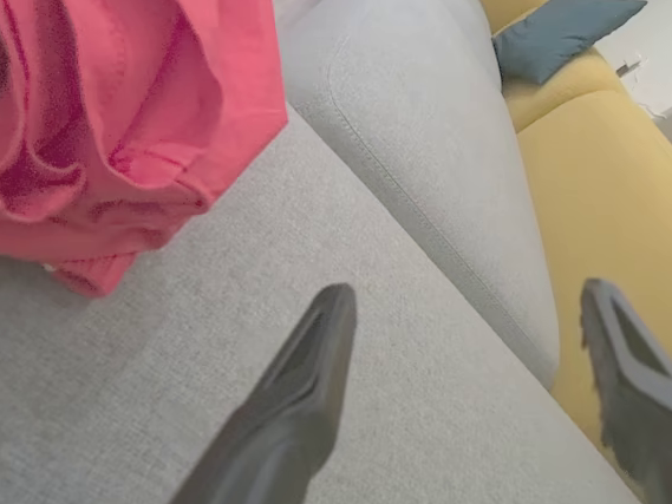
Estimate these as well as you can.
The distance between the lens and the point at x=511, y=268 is 768 millimeters.
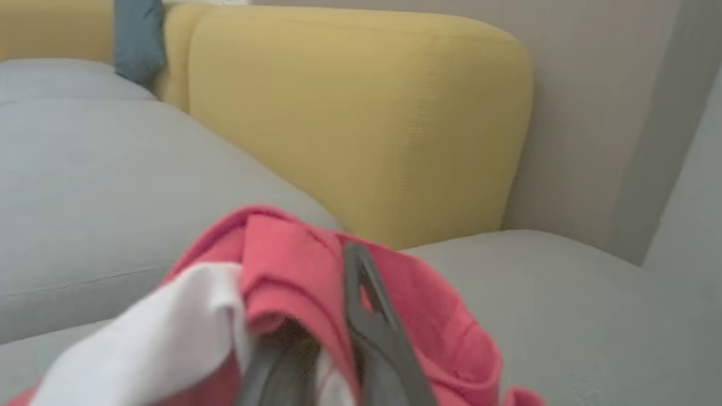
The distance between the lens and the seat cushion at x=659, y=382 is 410 millimeters.
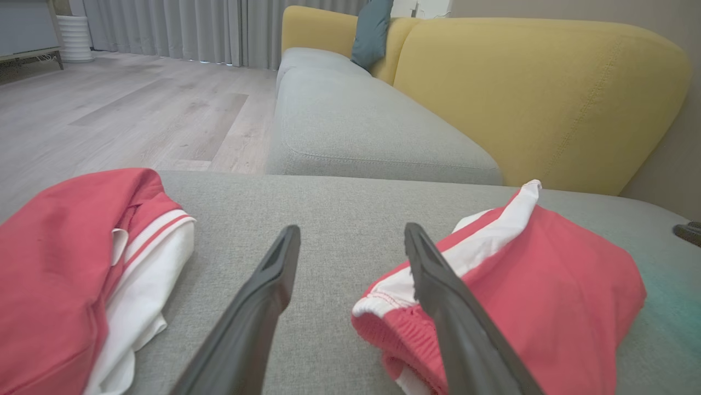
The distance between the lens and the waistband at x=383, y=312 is 137 millimeters.
